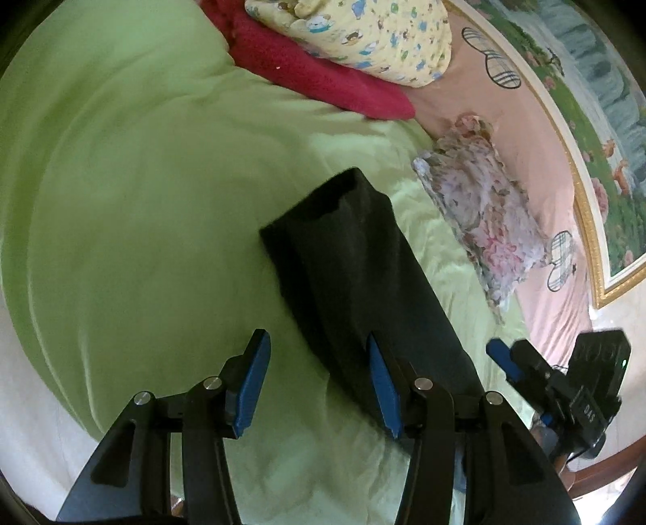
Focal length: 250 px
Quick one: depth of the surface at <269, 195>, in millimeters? 162mm.
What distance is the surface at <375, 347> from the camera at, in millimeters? 107mm.
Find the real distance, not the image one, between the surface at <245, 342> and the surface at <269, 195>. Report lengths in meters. 0.097m.
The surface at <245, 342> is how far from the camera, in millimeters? 120mm.
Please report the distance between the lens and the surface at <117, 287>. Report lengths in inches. 3.4in.
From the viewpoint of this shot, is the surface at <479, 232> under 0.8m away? Yes.
